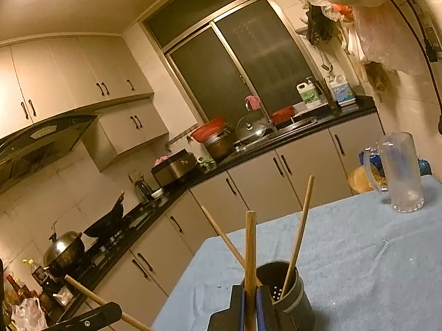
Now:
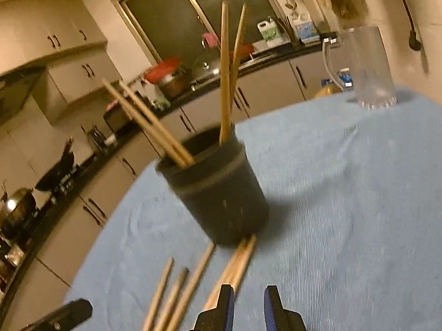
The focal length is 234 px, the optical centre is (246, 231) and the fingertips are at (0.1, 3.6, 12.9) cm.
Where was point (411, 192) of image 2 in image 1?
[416, 310]
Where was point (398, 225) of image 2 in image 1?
out of view
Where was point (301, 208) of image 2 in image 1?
[338, 319]
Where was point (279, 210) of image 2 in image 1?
[322, 319]
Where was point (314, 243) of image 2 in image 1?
out of view
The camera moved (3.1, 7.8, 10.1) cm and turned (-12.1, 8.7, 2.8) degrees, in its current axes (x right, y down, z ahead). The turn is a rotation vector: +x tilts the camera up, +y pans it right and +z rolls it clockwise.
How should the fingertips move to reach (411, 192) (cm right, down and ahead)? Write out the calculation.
In image 1: (416, 310)
Lens distortion: too large to triangulate
Depth by eye: about 18.1 cm
Right of the camera: about 15.8 cm
Down from the camera: about -3.7 cm
From the fingertips = (right, down, depth) - fingertips = (15.8, -3.7, 18.1) - (0.1, 3.6, 12.9) = (15.7, -7.3, 5.2) cm
If I closed now, would that point be between the fingertips? no
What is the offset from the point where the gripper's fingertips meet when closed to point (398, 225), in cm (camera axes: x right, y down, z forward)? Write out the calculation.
In image 1: out of view, so can't triangulate
Depth by eye: about 16.6 cm
Right of the camera: about 12.8 cm
Down from the camera: about -0.5 cm
From the fingertips = (right, down, depth) - fingertips = (12.8, -0.5, 16.6) - (0.1, 3.6, 12.9) = (12.7, -4.1, 3.7) cm
If I closed now, would that point be between the fingertips? no
